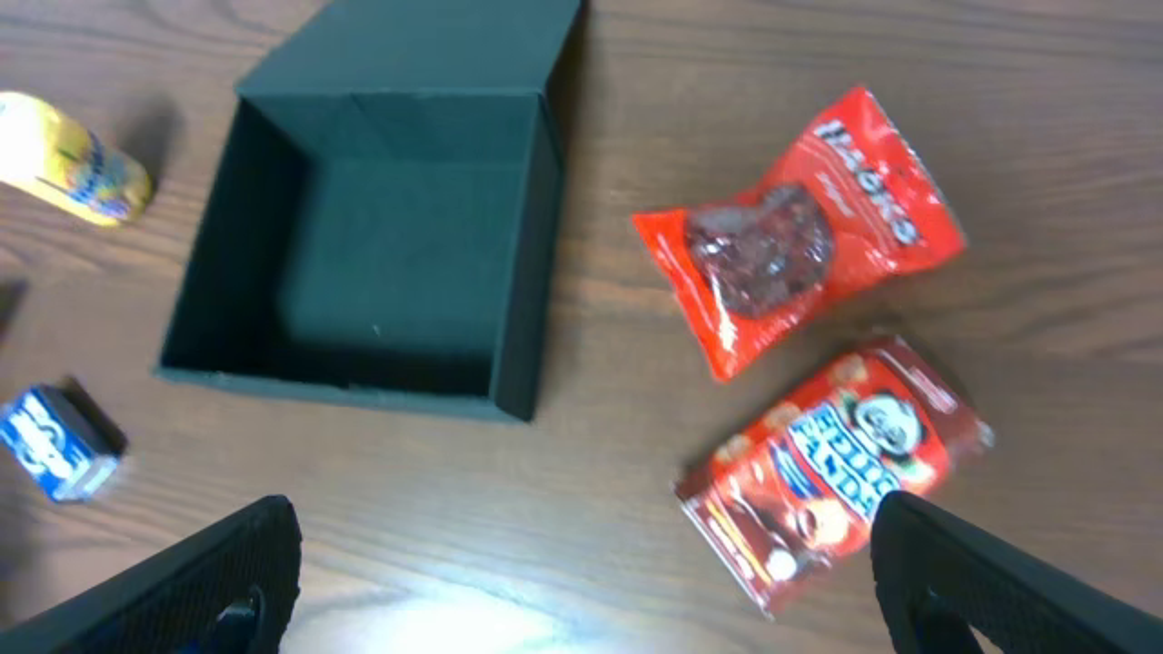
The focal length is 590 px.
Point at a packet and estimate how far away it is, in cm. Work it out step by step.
Position in the image: (842, 224)
Endpoints: (679, 295), (920, 164)
Size in the image = √((920 − 679)² + (295 − 164)²) = 274 px
Real size ≈ 15.9 cm
Distance from the camera = focal length × real size / size in the image = 590 × 15.9 / 274 = 34.2 cm
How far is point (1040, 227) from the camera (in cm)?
34.9
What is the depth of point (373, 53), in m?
0.38
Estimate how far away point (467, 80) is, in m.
0.34
